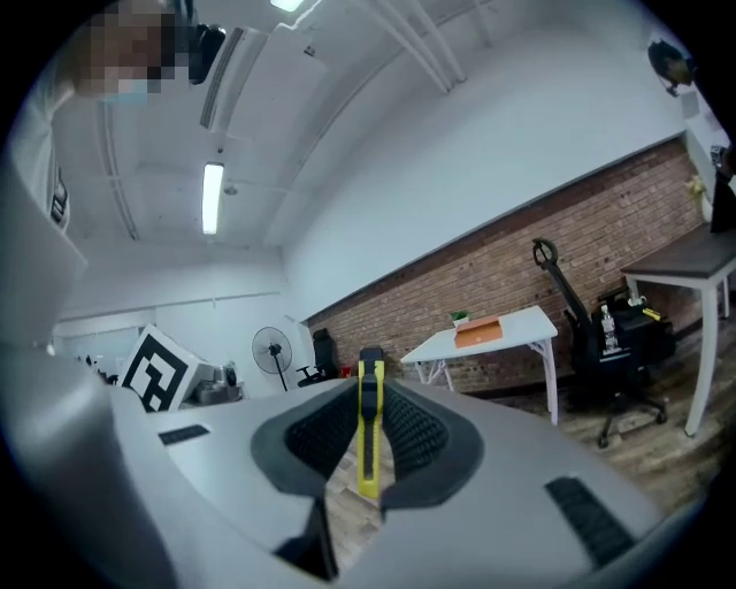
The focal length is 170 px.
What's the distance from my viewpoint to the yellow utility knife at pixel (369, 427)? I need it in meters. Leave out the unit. 0.107
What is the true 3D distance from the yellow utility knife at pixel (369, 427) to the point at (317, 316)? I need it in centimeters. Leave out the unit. 316.7
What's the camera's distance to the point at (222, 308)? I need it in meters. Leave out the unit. 2.527
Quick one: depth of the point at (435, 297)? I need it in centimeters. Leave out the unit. 159.8
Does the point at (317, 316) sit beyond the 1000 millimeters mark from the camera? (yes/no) Yes
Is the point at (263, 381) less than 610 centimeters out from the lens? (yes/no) Yes
